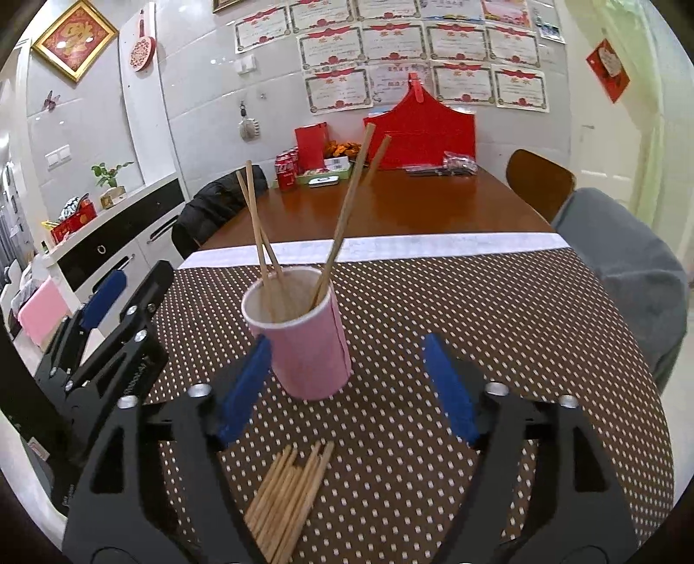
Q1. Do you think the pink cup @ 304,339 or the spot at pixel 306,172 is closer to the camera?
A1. The pink cup @ 304,339.

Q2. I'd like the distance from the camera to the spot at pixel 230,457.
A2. 19.0 centimetres.

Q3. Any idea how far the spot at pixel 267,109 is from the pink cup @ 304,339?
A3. 118.1 centimetres.

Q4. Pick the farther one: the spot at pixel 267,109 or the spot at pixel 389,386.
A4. The spot at pixel 267,109.

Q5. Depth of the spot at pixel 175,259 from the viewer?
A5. 123.0 centimetres.

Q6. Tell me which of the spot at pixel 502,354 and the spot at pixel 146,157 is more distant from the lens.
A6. The spot at pixel 146,157.

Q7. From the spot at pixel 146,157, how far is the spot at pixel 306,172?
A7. 109.4 centimetres.

